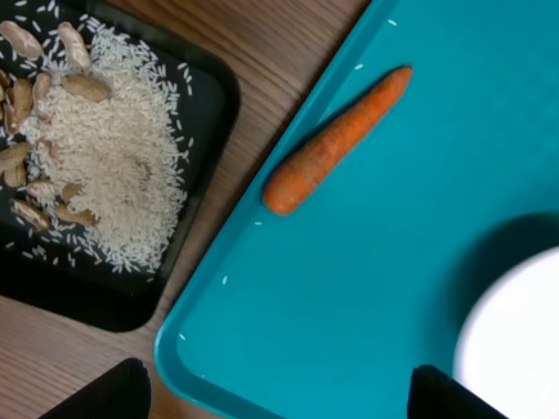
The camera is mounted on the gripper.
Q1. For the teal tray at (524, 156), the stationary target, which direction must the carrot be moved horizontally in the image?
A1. Right

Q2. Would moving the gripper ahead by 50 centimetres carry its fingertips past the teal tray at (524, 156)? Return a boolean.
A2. True

